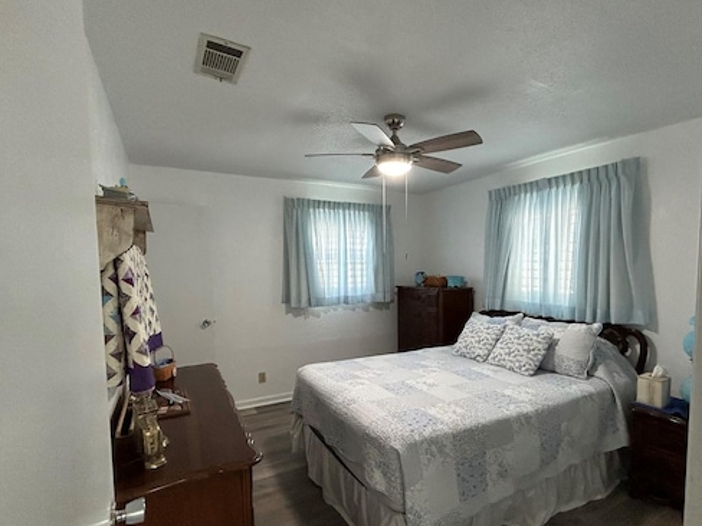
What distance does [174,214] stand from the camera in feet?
12.0

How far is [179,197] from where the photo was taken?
3794 mm

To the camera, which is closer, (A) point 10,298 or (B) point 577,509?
(A) point 10,298

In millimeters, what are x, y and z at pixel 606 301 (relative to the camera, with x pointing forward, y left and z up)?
(2755, -2037, -308)

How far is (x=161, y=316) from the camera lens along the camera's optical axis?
3.60m

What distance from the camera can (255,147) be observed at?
10.2 ft

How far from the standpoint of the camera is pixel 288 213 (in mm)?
4137

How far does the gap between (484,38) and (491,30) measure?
49mm

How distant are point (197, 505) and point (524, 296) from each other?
126 inches

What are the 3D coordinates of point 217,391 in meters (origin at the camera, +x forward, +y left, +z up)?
(2.01, 0.70, -0.70)

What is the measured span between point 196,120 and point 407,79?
1.43 metres

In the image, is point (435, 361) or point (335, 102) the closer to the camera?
point (335, 102)

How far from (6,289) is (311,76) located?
6.14 ft

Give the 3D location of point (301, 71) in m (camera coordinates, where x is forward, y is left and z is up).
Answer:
(1.93, 0.23, 0.94)

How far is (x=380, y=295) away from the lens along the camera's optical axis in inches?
179

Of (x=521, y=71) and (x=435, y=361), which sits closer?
(x=521, y=71)

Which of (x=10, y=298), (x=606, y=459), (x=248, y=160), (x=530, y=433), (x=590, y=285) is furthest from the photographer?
(x=248, y=160)

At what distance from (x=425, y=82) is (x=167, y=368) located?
210 cm

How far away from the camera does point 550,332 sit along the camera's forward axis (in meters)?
2.59

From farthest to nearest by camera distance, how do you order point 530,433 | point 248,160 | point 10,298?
point 248,160
point 530,433
point 10,298

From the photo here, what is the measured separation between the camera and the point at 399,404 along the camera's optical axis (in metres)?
2.04

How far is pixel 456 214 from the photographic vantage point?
440 centimetres

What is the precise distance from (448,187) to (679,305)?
8.81 feet
